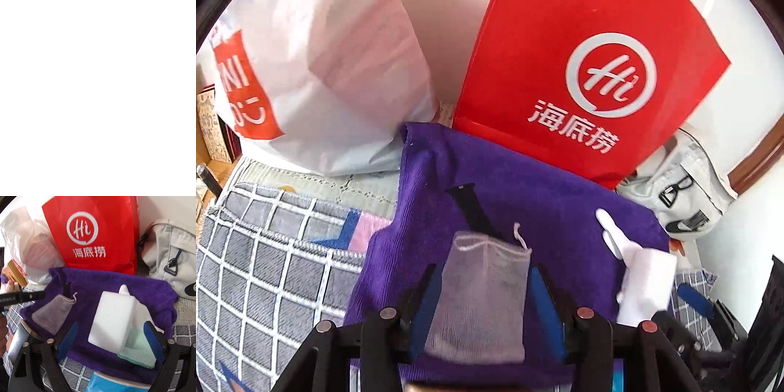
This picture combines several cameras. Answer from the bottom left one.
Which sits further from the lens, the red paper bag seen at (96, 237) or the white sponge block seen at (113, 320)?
red paper bag
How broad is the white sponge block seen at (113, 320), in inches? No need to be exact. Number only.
2
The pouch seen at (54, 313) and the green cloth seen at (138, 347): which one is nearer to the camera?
green cloth
